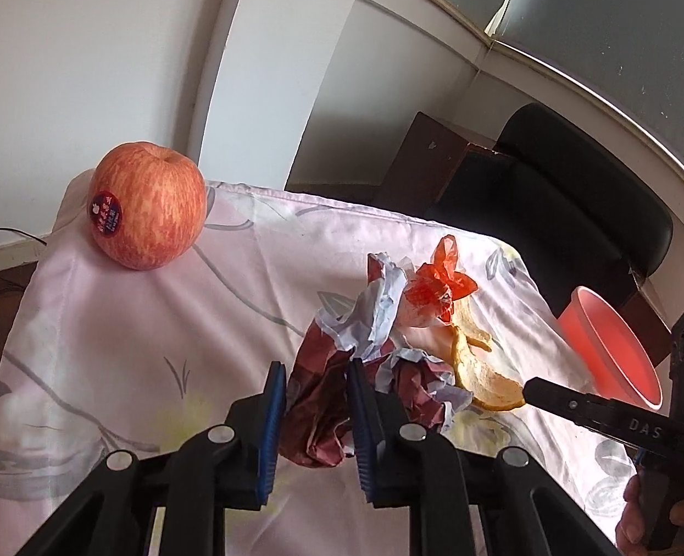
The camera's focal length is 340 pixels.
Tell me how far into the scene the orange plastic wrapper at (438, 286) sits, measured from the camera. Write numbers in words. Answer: Twenty-two centimetres
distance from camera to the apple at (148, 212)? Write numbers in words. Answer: Sixteen centimetres
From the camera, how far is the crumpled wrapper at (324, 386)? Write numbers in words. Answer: Twelve centimetres
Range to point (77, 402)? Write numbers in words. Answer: Twelve centimetres
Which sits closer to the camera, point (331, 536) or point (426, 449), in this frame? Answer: Point (426, 449)
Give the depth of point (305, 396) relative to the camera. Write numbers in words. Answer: Twelve centimetres
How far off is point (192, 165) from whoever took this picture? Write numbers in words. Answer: Nineteen centimetres
